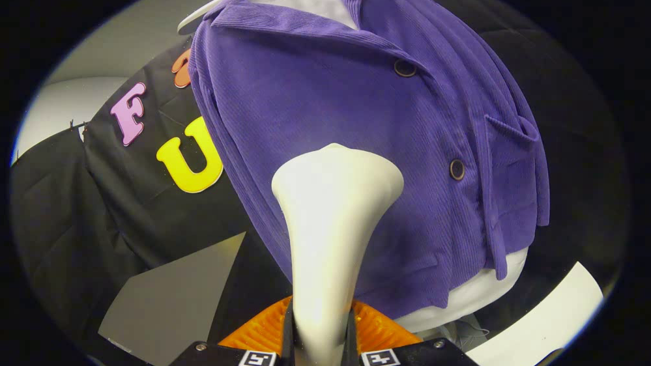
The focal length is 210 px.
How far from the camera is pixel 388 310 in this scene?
0.740ft

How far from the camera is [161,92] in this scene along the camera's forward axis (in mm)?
667

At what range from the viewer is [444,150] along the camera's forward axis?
0.18 m

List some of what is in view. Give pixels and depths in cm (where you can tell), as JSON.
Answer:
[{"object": "purple corduroy jacket", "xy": [363, 121], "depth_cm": 19.2}, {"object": "white hanger", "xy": [195, 21]}, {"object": "cream plastic garment steamer", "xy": [331, 225], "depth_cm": 11.4}]

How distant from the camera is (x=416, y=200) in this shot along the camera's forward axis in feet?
0.65

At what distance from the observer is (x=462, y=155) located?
17.6cm

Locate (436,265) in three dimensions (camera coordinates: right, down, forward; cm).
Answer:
(13.0, 10.4, 20.5)

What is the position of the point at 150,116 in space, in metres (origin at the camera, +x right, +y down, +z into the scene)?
(-0.776, -0.384, 0.678)

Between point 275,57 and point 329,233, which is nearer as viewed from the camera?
point 329,233

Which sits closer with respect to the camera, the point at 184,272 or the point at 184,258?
the point at 184,272

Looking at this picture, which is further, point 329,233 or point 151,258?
point 151,258

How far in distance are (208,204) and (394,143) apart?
0.82 meters

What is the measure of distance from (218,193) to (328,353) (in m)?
0.82

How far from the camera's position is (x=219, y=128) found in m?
0.21

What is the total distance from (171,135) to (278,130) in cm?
81.1

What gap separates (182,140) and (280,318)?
89.3cm

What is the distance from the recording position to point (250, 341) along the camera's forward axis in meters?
0.07

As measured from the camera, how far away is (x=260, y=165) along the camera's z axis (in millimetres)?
206
